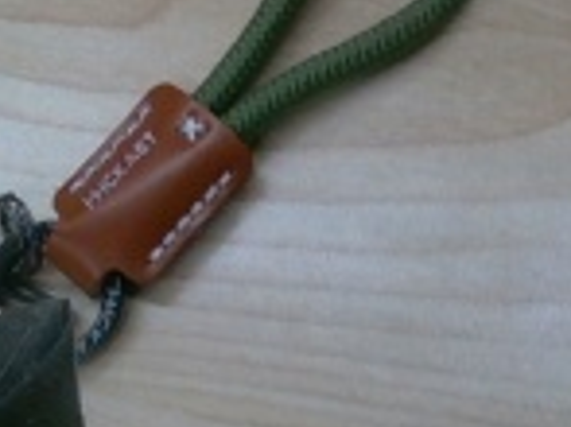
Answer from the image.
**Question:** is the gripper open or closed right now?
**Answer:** i can't tell, since not enough of the gripper is clearly in view.

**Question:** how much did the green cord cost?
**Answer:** can't tell from a photo

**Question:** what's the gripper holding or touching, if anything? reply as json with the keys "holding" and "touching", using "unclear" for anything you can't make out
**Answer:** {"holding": "unclear", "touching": "unclear"}

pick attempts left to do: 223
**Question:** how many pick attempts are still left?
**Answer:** there are 223 pick attempts left.

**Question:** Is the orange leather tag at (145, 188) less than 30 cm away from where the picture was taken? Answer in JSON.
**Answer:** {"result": true}

